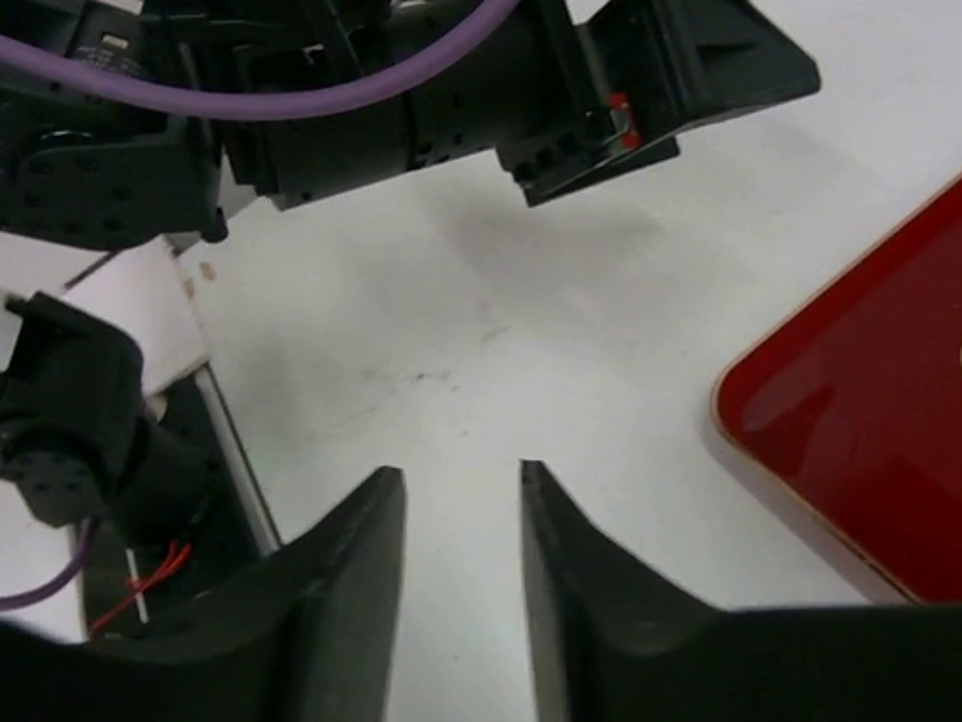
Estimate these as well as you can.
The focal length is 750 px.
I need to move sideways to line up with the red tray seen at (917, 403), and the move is 19.1cm to the right.
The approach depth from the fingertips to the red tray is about 11.7cm.
